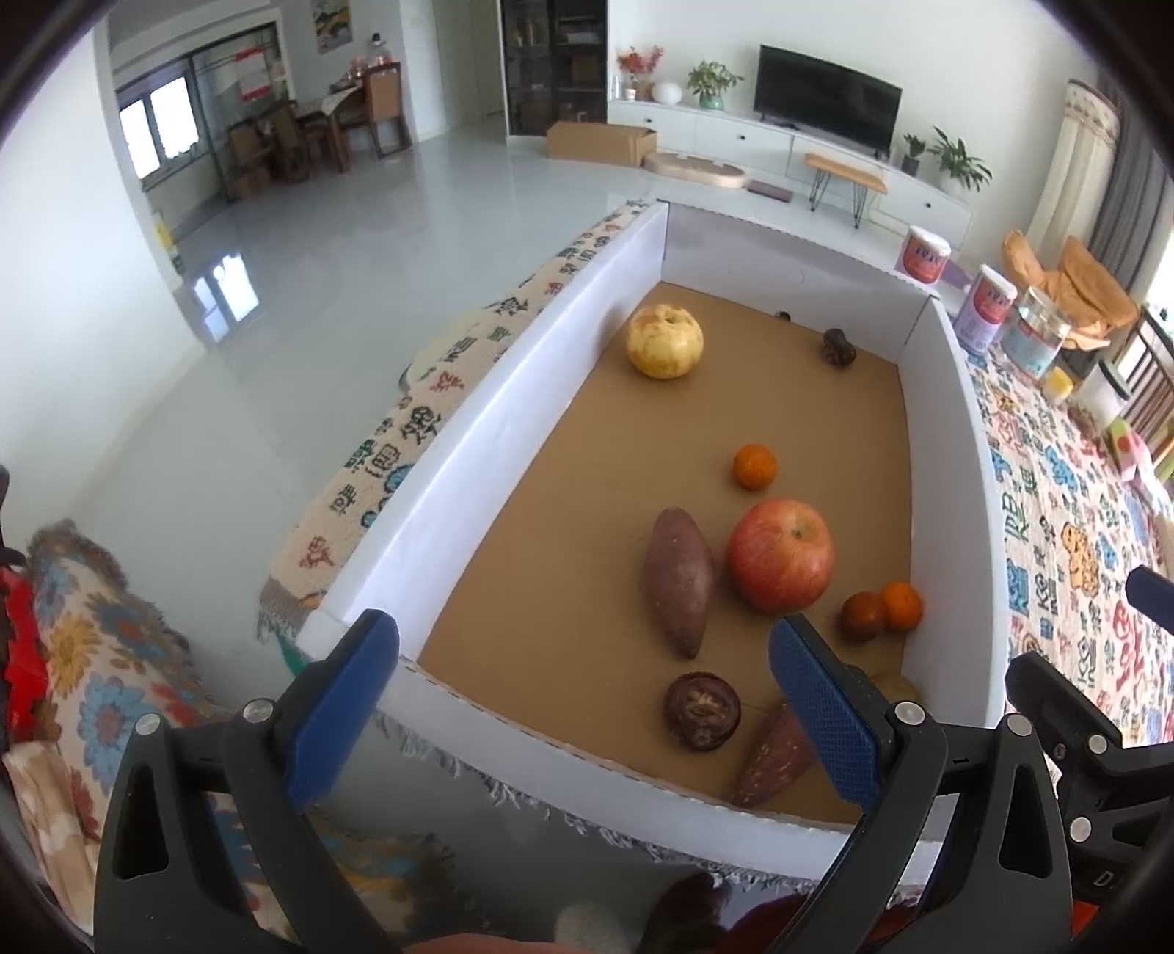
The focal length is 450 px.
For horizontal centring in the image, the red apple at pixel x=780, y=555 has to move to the left.
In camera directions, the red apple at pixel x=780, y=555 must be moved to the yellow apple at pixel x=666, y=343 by 4 centimeters to the left, 15 centimeters up and 11 centimeters forward.
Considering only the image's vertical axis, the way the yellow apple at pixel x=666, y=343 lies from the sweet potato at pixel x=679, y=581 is up.
